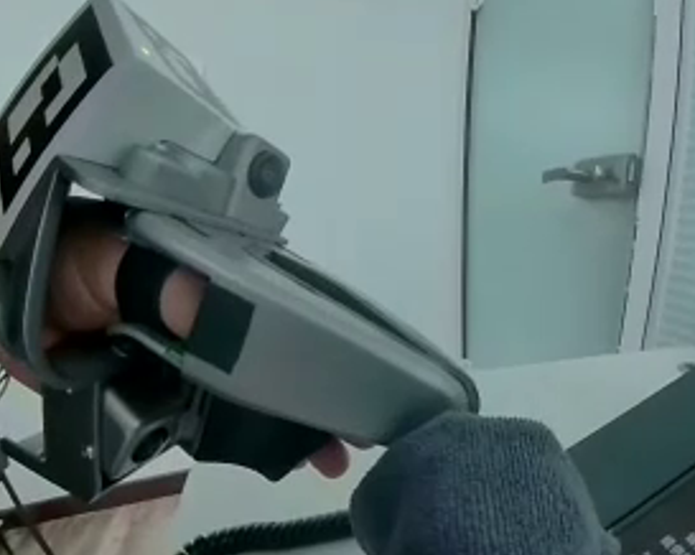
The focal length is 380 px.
Which has the larger distance to the camera, the spot at (652, 194) or the cloth at pixel (484, 533)?
Answer: the spot at (652, 194)
Which is closer to where the photo was taken from, the spot at (515, 248) or the spot at (215, 179)?
Answer: the spot at (215, 179)
Which sits further from the lens, the spot at (347, 131) or the spot at (540, 344)?
Answer: the spot at (347, 131)
Compute the depth of the spot at (250, 138) in camera coordinates. (Unit: metres)
Answer: 0.161 meters
Guess how far the spot at (250, 540) is from the lens. (Unit: metres)
Answer: 0.169 meters
